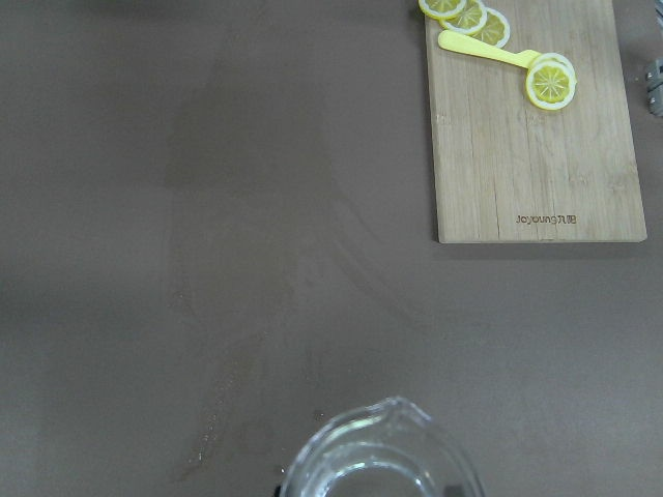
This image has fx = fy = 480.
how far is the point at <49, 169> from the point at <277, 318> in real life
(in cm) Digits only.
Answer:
29.9
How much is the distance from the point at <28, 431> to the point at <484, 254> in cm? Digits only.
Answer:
51.2
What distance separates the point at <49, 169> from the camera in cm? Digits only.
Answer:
52.5
